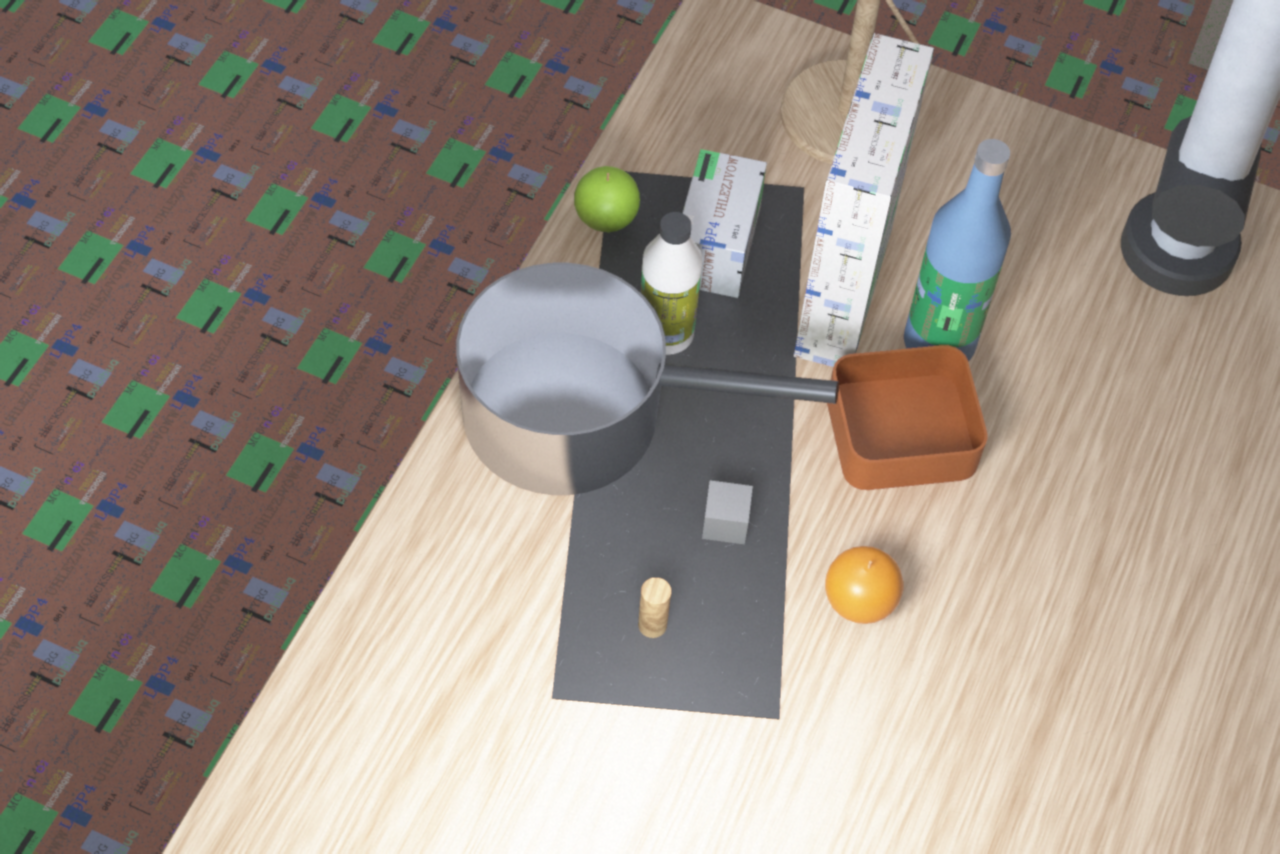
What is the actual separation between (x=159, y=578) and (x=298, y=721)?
861mm

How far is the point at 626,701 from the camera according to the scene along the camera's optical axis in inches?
77.36

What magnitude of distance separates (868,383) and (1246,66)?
477mm

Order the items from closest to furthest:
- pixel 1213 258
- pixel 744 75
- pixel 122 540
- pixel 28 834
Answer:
1. pixel 1213 258
2. pixel 744 75
3. pixel 28 834
4. pixel 122 540

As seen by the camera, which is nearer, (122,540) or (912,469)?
(912,469)

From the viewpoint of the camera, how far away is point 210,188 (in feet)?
10.13

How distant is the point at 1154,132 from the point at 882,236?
135.5 cm

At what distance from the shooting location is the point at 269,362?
2.93 m

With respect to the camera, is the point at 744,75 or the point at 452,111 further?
the point at 452,111

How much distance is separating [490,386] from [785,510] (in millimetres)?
321

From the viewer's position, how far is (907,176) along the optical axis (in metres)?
2.32

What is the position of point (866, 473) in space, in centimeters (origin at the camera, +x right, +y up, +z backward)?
(22.0, -4.5, -207.4)

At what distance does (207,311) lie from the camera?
9.746 ft

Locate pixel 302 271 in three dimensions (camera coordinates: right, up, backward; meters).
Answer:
(-0.477, 0.220, -3.015)

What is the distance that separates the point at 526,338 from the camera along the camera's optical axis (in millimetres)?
2173

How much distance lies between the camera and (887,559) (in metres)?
1.99

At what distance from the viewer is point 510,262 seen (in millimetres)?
3039
